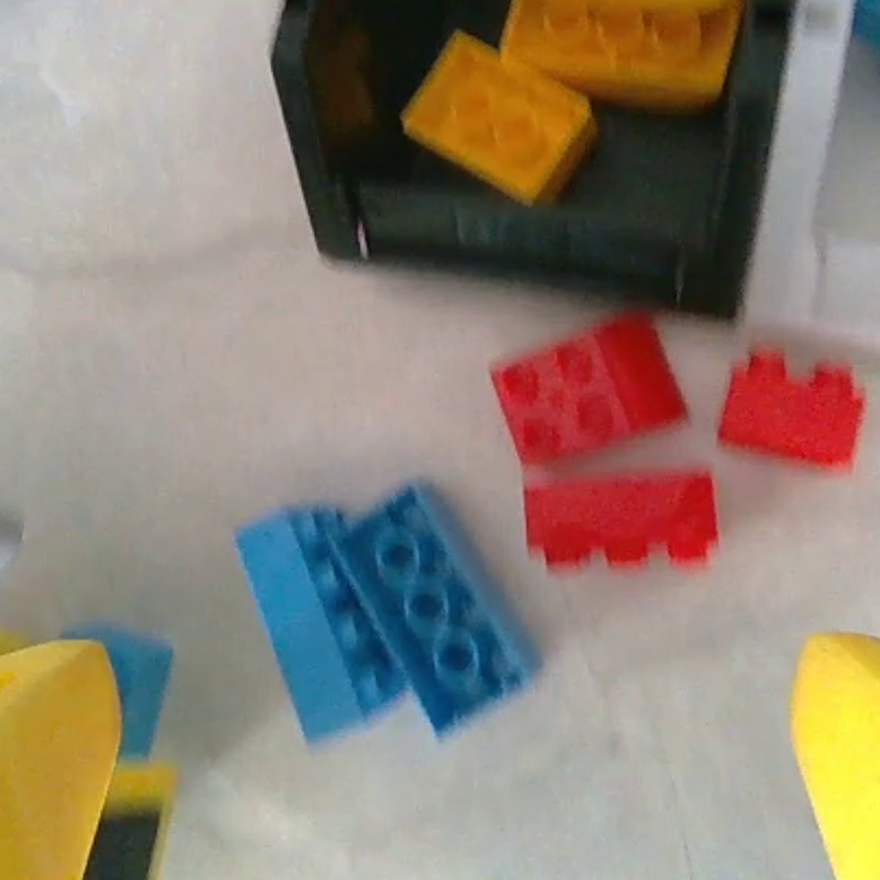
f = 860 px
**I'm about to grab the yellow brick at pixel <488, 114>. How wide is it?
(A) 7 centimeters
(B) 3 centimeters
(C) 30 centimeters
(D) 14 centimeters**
(B) 3 centimeters

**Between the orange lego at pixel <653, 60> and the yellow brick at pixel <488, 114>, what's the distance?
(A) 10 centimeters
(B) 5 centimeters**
(B) 5 centimeters

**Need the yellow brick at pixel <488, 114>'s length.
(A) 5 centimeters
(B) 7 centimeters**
(A) 5 centimeters

